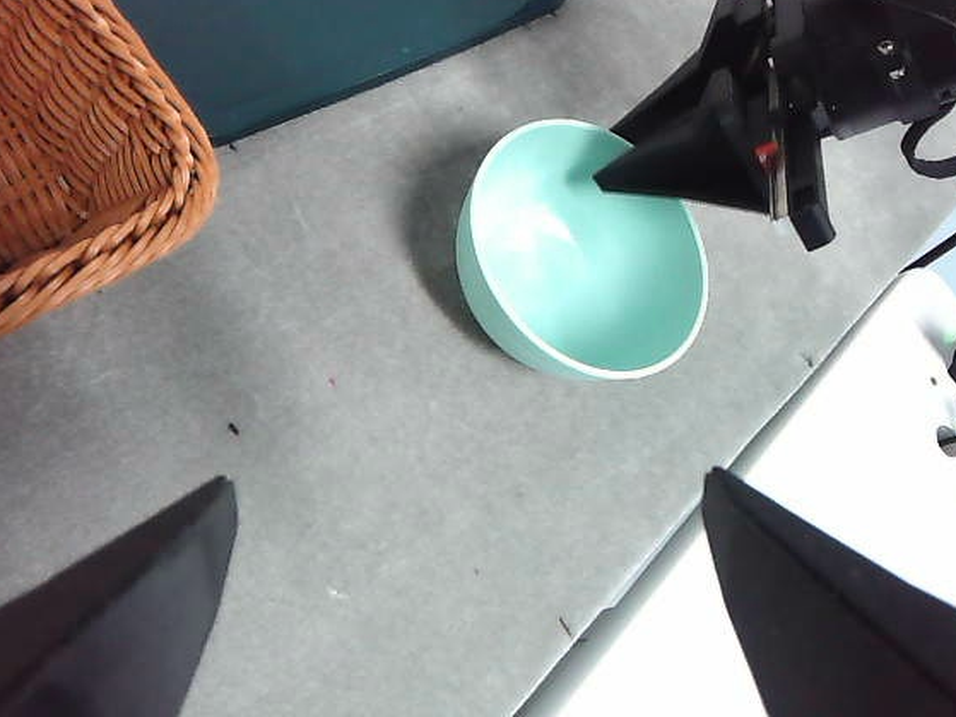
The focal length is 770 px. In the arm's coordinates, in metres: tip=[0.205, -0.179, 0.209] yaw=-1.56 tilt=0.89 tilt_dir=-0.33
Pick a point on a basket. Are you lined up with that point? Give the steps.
Basket: at (77, 161)
Spot straight below the gripper: (275, 608)
Offset right in the image ≈ -0.092 m
Offset up in the image ≈ 0.146 m
Image right, in the arm's axes = (cos(yaw), sin(yaw)) = (cos(-1.56), sin(-1.56)) = (0.011, -1.000)
Image up, in the arm's axes = (-sin(yaw), cos(yaw)) = (1.000, 0.011)
Move = offset right × image right + offset up × image up = -0.092 × (0.011, -1.000) + 0.146 × (1.000, 0.011) = (0.145, 0.094) m
Goal = tip + move = (0.205, -0.179) + (0.145, 0.094) = (0.350, -0.085) m
Length of the move = √(0.145² + 0.094²) = 0.173 m
Lined up (within 0.02 m)? 0.173 ≥ 0.02, so no
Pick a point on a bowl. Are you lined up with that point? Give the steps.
Bowl: at (584, 279)
Spot straight below the gripper: (275, 608)
Offset right in the image ≈ 0.132 m
Offset up in the image ≈ 0.155 m
Image right, in the arm's axes = (cos(yaw), sin(yaw)) = (cos(-1.56), sin(-1.56)) = (0.011, -1.000)
Image up, in the arm's axes = (-sin(yaw), cos(yaw)) = (1.000, 0.011)
Move = offset right × image right + offset up × image up = 0.132 × (0.011, -1.000) + 0.155 × (1.000, 0.011) = (0.156, -0.130) m
Goal = tip + move = (0.205, -0.179) + (0.156, -0.130) = (0.361, -0.309) m
Length of the move = √(0.156² + (-0.130)²) = 0.203 m
Lined up (within 0.02 m)? 0.203 ≥ 0.02, so no
